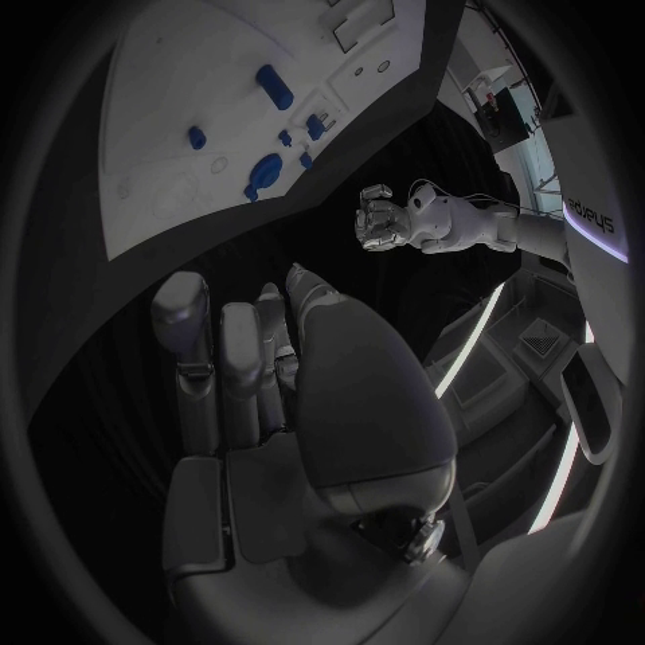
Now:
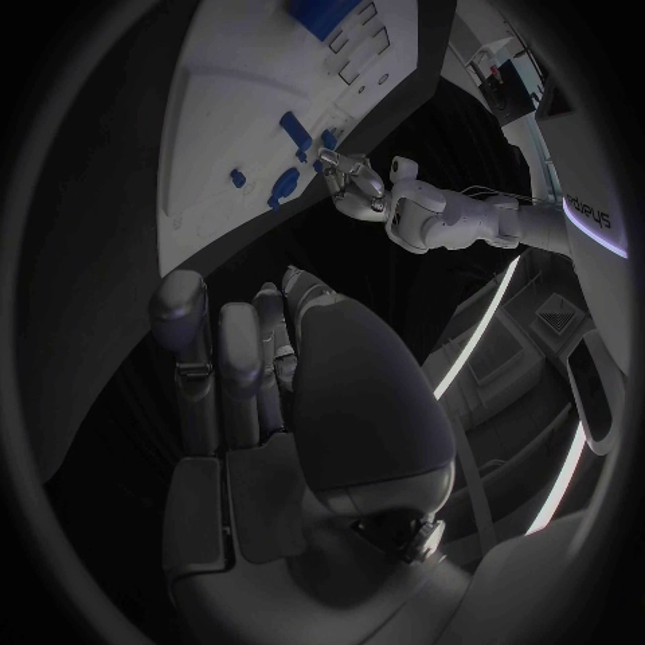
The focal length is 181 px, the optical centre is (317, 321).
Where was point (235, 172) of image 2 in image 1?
[194, 130]
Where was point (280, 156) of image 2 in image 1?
[257, 128]
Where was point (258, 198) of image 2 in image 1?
[232, 182]
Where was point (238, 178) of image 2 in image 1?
[196, 137]
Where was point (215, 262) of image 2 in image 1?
[181, 255]
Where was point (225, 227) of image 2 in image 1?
[189, 212]
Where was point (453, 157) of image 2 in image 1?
[445, 179]
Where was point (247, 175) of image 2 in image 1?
[210, 137]
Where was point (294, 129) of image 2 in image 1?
[272, 83]
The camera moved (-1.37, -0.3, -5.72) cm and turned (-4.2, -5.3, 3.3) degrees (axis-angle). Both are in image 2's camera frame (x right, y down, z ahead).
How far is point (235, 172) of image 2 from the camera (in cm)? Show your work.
Same point in image 1: (194, 130)
Lens distortion: too large to triangulate
Depth by eye ~ 15.6 cm
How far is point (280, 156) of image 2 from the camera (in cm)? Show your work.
Same point in image 1: (257, 128)
Lens distortion: too large to triangulate
Depth by eye ~ 22.1 cm
